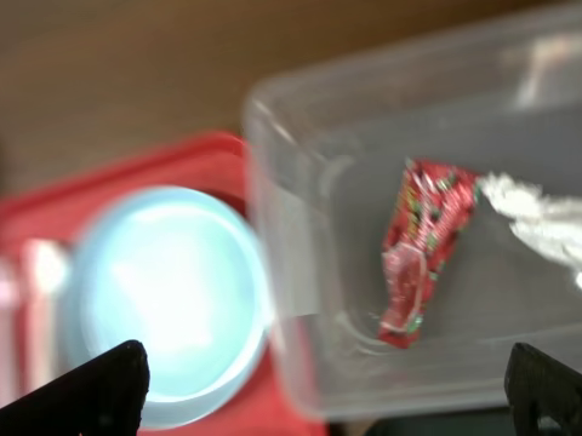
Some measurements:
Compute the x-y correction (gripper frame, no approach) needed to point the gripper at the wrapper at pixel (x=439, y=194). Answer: 0.076m to the right, 0.026m down
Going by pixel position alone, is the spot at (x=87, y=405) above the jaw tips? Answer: no
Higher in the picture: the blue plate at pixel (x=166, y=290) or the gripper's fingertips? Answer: the blue plate at pixel (x=166, y=290)
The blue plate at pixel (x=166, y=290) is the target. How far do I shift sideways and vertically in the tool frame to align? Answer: 0.125m to the left, 0.108m down
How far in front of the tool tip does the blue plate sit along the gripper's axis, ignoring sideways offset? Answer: 0.181m
